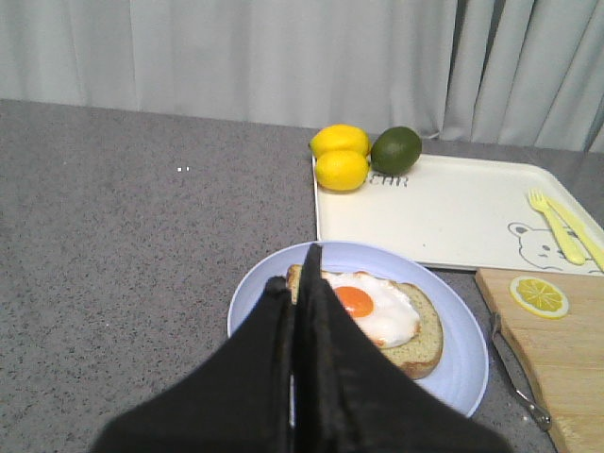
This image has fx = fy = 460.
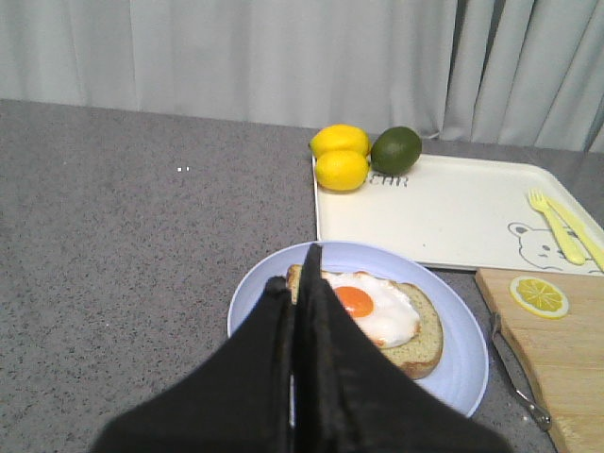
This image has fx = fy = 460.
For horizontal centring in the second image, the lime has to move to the left.
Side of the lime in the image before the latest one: right.
